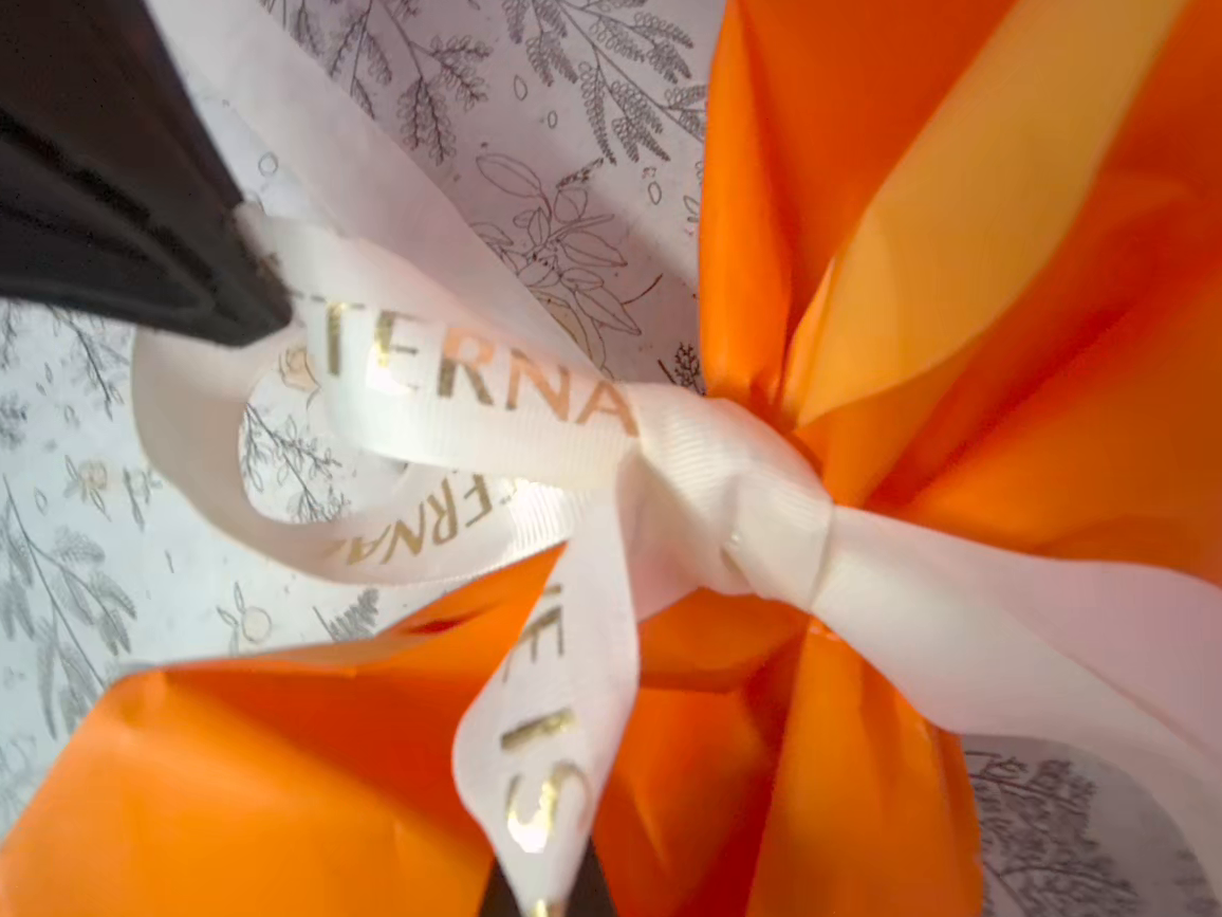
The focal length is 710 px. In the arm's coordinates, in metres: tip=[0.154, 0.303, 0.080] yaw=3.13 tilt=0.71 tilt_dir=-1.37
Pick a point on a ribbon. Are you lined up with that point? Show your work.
Ribbon: pixel (542, 443)
Where the gripper would land if lowered vertically: (593, 755)
Error right in the picture ~ 0.002 m
Error up in the picture ~ 0.049 m
Picture right, in the arm's axes = (cos(yaw), sin(yaw)) = (cos(3.13), sin(3.13)) = (-1.000, 0.012)
Picture up, in the arm's axes = (-sin(yaw), cos(yaw)) = (-0.012, -1.000)
Move = error right * picture right + error up * picture up = 0.002 * (-1.000, 0.012) + 0.049 * (-0.012, -1.000) = (-0.003, -0.049) m
Target = tip + move = (0.154, 0.303) + (-0.003, -0.049) = (0.151, 0.254) m
Length of the move = sqrt((-0.003)**2 + (-0.049)**2) = 0.049 m
Lined up (within 0.02 m)? 0.049 >= 0.02, so no
